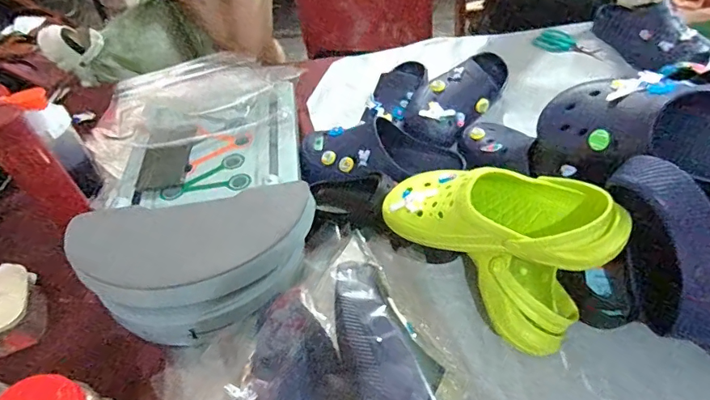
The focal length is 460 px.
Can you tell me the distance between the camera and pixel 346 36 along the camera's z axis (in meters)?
1.55

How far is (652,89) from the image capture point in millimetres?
513

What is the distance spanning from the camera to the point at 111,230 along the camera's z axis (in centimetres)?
62.2

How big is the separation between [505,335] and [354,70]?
69.3 cm

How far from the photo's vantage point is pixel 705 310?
450 mm

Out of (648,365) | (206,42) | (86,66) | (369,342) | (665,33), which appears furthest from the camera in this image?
(206,42)

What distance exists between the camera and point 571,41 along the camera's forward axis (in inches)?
39.11

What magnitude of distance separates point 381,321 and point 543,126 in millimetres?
334

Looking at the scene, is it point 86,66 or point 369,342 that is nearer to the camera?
point 369,342

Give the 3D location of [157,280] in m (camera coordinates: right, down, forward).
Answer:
(-0.263, 0.108, 0.620)

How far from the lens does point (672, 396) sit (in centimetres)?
50.0

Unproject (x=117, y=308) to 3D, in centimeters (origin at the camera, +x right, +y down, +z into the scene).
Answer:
(-30.3, 14.0, 59.5)

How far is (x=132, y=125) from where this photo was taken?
0.89 m

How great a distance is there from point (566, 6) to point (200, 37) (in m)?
1.08

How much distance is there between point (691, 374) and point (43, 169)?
936 millimetres

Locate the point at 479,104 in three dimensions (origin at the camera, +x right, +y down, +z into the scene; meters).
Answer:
(0.216, -0.163, 0.797)

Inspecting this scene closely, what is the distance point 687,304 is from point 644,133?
186mm

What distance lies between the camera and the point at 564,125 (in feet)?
1.89

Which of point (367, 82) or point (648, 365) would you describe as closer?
point (648, 365)

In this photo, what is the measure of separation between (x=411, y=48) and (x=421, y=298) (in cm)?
67.3

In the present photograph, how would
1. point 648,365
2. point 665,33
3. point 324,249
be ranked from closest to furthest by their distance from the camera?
point 648,365, point 324,249, point 665,33

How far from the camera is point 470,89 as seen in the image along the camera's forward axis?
801 mm
